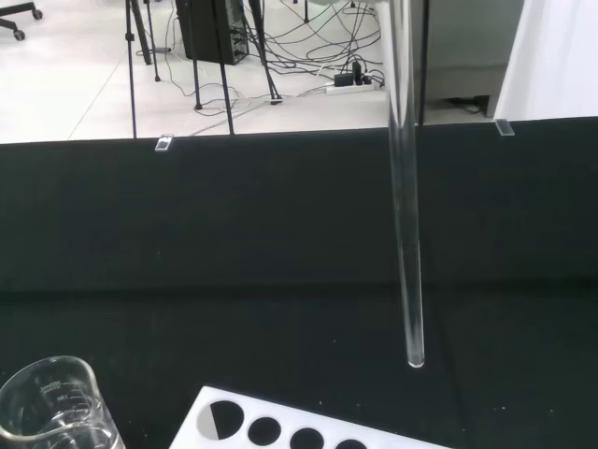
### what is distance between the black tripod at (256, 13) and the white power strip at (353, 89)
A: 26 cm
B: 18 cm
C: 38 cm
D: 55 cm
D

